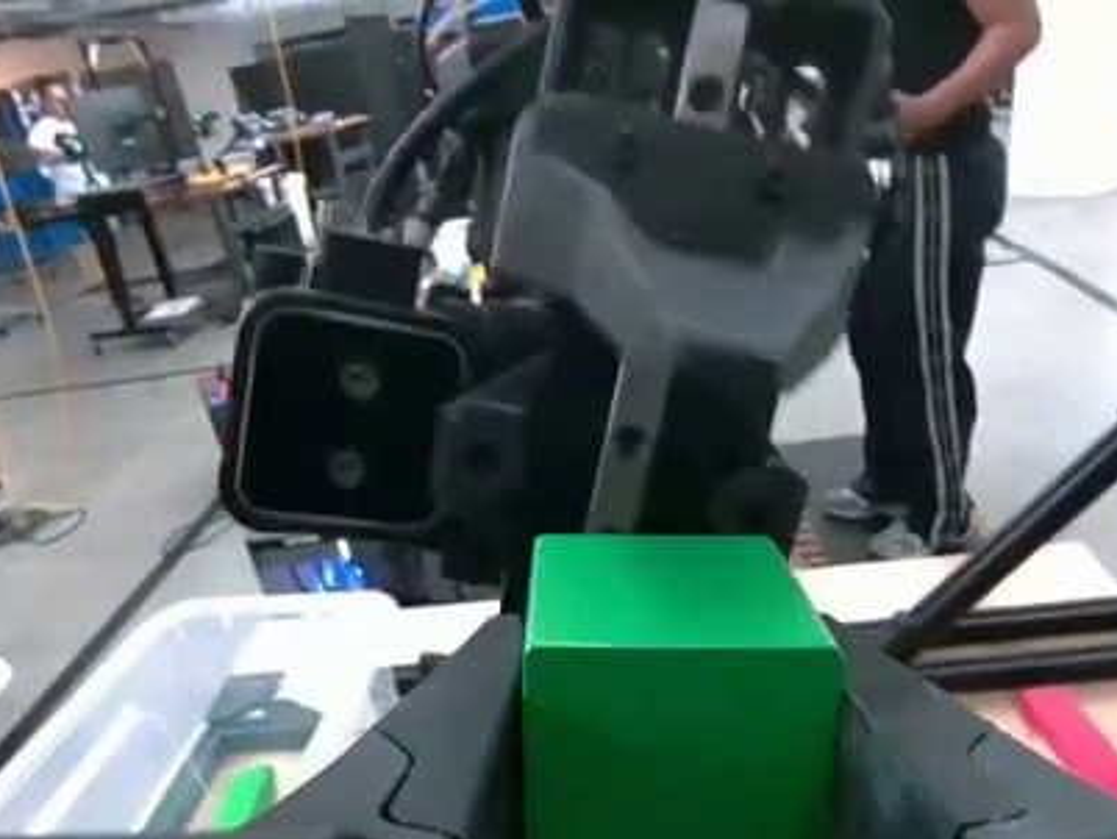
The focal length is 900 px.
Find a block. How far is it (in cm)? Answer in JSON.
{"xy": [682, 651], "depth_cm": 7.6}
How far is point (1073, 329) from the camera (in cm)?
357.5
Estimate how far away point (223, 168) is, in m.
4.971
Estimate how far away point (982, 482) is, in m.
2.656
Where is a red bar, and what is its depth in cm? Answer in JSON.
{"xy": [1057, 718], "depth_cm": 59.6}
